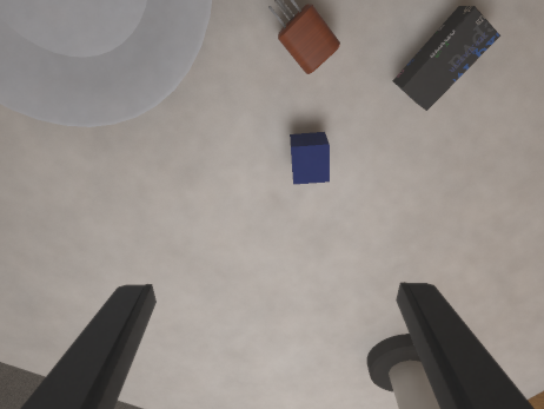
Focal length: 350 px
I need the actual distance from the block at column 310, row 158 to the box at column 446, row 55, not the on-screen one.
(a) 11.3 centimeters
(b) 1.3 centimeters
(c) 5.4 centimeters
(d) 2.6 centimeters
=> a
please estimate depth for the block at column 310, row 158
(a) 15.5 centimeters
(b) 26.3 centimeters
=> b
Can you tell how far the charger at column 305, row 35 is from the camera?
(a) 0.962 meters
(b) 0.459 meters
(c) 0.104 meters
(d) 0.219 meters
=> d
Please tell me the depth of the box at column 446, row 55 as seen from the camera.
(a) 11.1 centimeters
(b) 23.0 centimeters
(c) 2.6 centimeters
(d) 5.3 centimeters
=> b
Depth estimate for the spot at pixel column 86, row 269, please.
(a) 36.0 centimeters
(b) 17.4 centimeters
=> a
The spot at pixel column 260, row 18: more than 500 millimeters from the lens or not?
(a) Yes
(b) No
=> b
